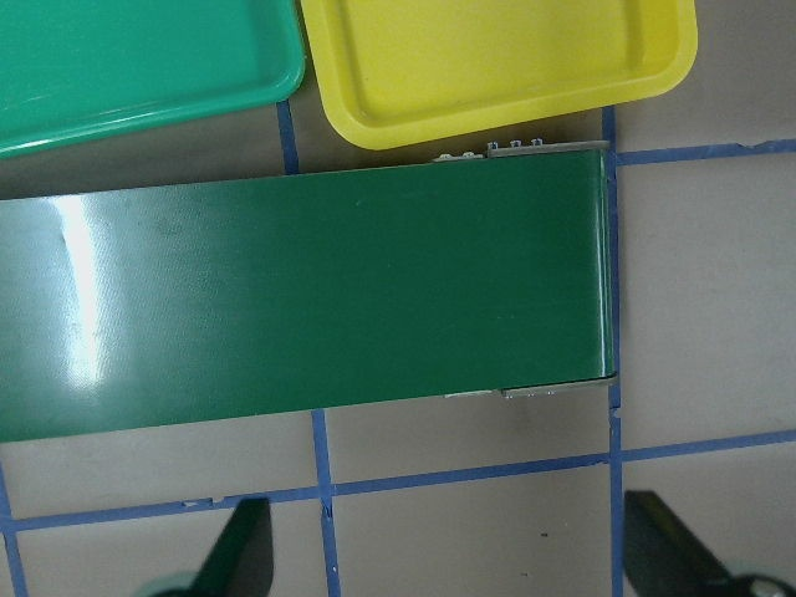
What is the projected distance from the fingertips to the shallow green plastic tray near (92, 69) along the approach direction? [cm]
Answer: 25.6
In the direction the gripper is pointing, how far off is the shallow yellow plastic tray near (413, 71)? [cm]
Answer: 27.5
Identify whether the end effector should move up or down in the wrist image to point at the shallow green plastic tray near (92, 69).
Answer: up
